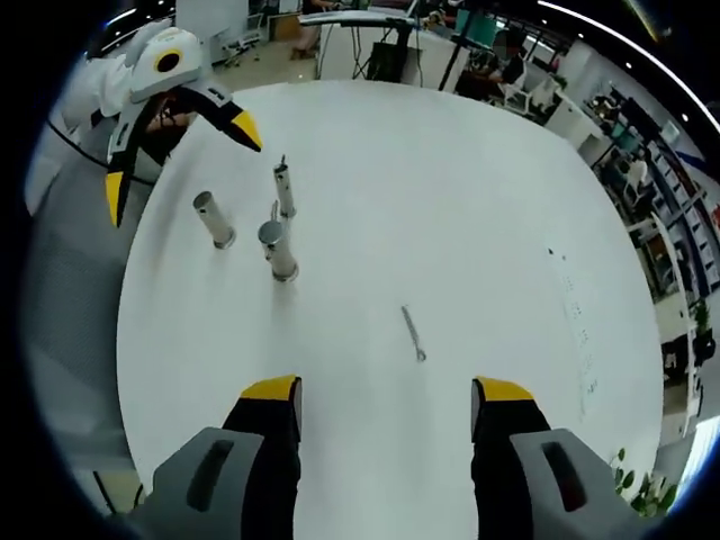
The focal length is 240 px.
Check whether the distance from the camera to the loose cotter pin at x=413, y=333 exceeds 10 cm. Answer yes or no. Yes
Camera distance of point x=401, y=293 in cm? 22.0 cm
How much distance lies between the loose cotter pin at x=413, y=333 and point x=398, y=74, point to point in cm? 82.6 cm
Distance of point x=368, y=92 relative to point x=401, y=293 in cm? 42.8 cm
